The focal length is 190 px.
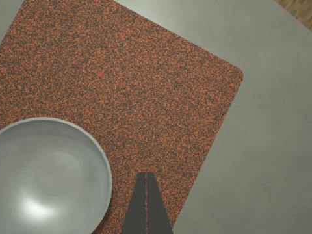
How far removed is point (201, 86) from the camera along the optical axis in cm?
28.4

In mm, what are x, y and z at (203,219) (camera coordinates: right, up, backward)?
(69, -149, -284)

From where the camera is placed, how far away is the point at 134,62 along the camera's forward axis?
0.271 meters

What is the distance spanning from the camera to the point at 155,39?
0.276 metres

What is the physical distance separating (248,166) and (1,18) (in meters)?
0.406

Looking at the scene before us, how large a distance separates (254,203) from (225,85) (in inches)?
7.17

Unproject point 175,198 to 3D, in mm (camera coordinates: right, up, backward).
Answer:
(28, -117, -277)

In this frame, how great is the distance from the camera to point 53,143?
250mm

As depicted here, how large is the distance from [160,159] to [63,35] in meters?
0.220

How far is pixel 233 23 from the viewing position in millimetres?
293

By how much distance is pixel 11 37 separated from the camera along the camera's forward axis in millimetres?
249

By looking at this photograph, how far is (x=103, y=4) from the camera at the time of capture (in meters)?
0.266

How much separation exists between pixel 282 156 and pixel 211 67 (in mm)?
174

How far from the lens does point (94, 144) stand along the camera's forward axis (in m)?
0.233

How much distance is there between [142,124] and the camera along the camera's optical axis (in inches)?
10.71

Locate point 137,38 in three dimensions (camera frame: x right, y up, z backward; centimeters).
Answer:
(-2.7, 11.3, -27.2)

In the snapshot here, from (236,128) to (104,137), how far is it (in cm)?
19.5
